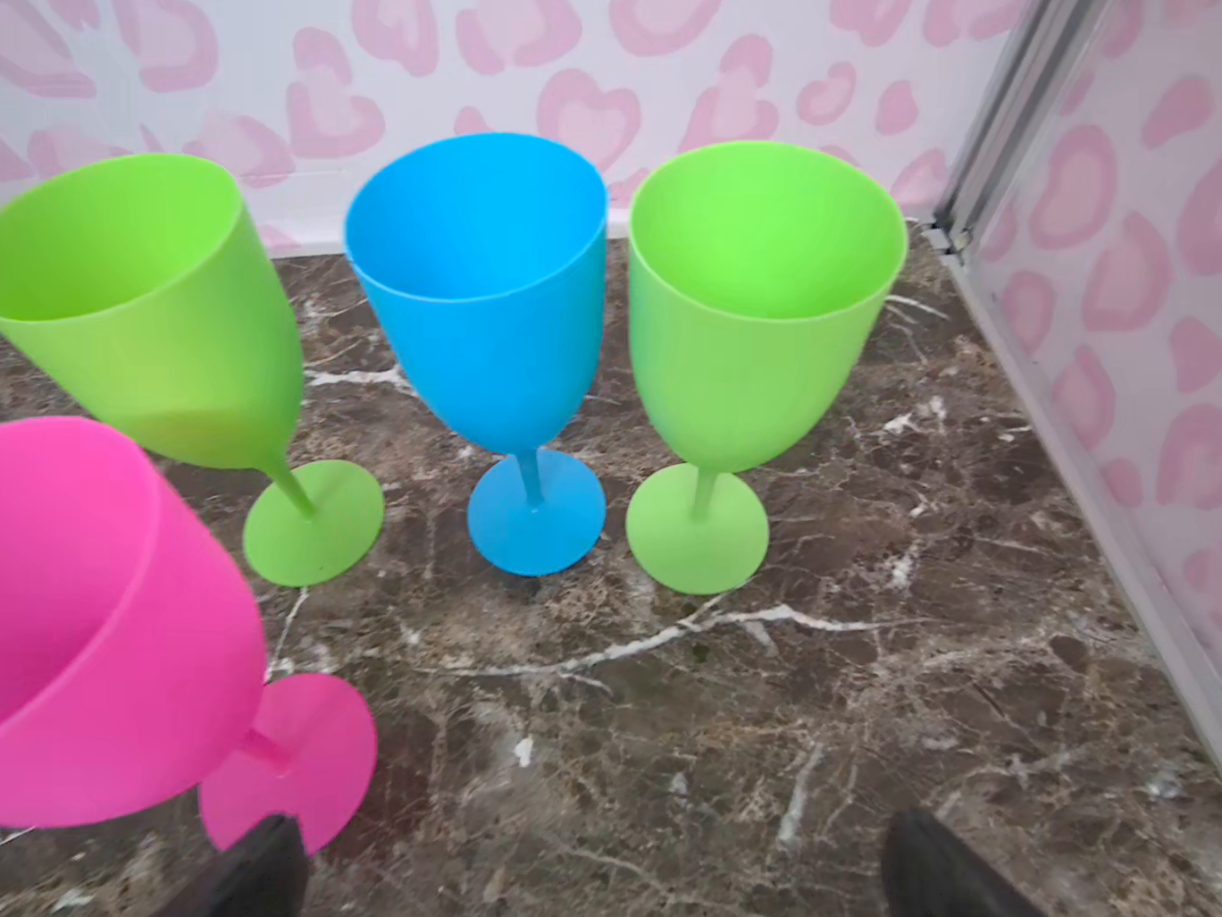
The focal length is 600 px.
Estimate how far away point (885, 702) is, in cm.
27.1
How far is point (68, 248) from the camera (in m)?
0.212
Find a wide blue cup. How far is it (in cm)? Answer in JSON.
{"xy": [479, 220], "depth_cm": 22.7}
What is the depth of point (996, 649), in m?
0.282
